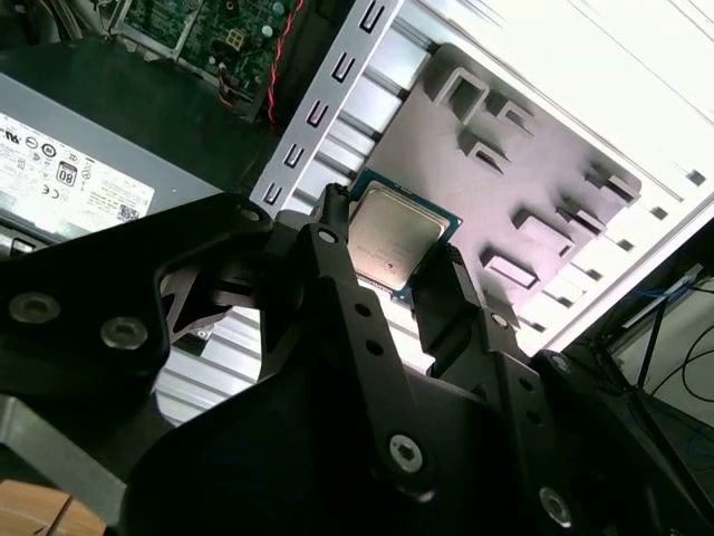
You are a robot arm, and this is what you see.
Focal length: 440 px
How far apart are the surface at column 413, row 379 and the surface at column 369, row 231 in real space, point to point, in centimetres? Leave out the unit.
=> 6.7
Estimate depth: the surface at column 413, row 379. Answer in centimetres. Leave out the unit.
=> 8.6
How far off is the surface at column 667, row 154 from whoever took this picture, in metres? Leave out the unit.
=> 0.373
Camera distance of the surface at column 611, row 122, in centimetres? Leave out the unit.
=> 35.9
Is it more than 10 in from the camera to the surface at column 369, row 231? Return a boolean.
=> False
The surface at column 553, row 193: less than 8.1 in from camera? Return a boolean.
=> False
